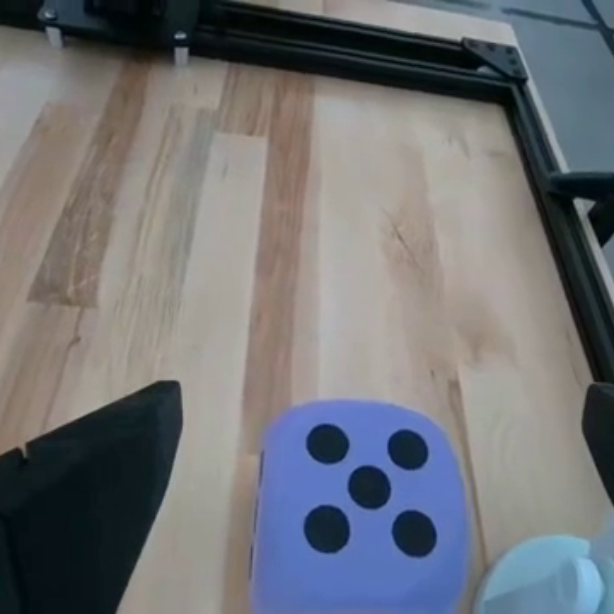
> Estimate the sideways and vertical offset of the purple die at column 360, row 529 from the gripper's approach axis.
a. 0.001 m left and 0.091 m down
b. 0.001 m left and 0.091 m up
a.
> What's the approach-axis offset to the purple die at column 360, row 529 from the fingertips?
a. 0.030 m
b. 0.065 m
b.
